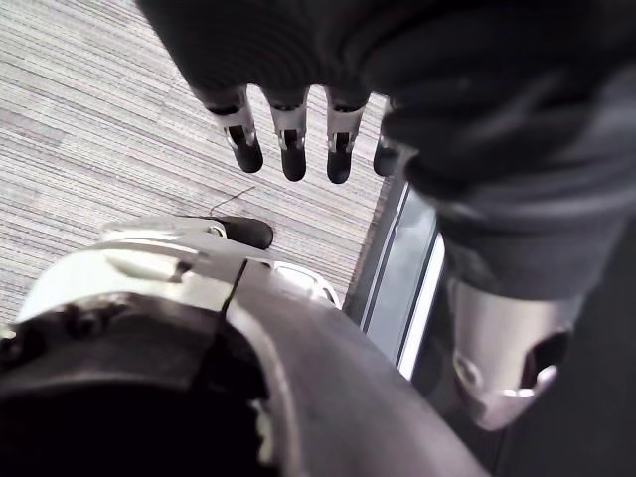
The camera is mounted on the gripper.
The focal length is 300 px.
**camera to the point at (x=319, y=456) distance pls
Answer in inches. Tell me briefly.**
Around 2.6 inches.

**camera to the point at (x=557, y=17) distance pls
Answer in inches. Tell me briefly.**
Around 1.7 inches.

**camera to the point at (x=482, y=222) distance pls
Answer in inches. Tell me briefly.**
Around 2.4 inches.

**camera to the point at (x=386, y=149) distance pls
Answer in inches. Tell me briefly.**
Around 6.0 inches.

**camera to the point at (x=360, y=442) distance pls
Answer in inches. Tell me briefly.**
Around 2.8 inches.

